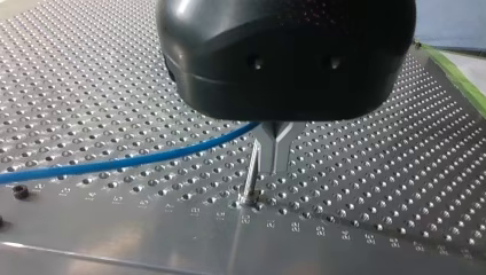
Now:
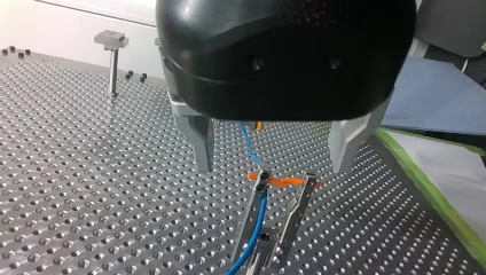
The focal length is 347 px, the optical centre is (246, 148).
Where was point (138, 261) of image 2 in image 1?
[180, 128]
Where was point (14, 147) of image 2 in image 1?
[77, 48]
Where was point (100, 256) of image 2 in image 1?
[149, 122]
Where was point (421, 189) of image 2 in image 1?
[467, 97]
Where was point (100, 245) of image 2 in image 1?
[149, 116]
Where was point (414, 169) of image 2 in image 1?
[463, 81]
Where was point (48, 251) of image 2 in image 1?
[107, 117]
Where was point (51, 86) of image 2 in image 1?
[106, 7]
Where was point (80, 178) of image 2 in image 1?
[132, 72]
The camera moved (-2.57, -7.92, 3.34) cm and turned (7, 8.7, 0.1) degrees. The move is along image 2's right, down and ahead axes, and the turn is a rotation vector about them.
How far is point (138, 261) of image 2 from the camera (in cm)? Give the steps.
Match in image 1: (180, 128)
Lens distortion: small
With the camera's turn undone = (180, 128) rotated by (-7, -8.7, -0.1) degrees = (123, 171)
Shift in y = 171 - 261 = -90 px
Pixels from centre = 171 - 148 = 23 px
Depth = (focal length × move down - pixels from centre × move ahead) / shift = (347 × (-7.92) - 23 × 3.34) / (-90) = (-2748.24 - 76.82) / (-90) = -2825.06 / (-90) = 31.4 cm
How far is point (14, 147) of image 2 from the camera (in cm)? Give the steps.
Match in image 1: (77, 48)
Lens distortion: small
With the camera's turn undone = (77, 48) rotated by (-7, -8.7, -0.1) degrees = (12, 86)
Shift in y = 86 - 147 = -61 px
Pixels from centre = 86 - 148 = -62 px
Depth = (focal length × move down - pixels from centre × move ahead) / shift = (347 × (-7.92) - (-62) × 3.34) / (-61) = (-2748.24 - (-207.08)) / (-61) = -2541.16 / (-61) = 41.7 cm
